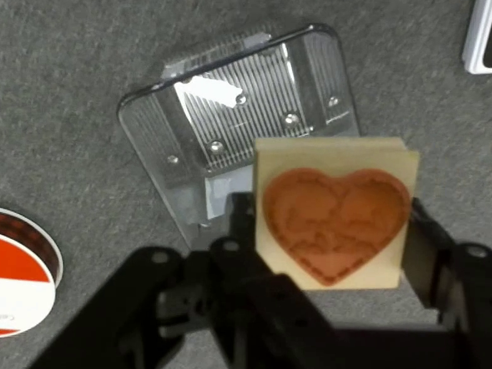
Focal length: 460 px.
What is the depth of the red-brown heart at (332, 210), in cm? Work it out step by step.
True span ≈ 4.0 cm
Opposite edges: (282, 247), (387, 172)
Span in the image = √((387 - 282)² + (247 - 172)²) = 129 px
Depth = focal length · true span / span in the image = 460 · 4.0 / 129 = 14.3 cm
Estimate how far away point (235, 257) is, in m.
0.119
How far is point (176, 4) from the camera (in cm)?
25.3
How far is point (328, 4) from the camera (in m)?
0.261
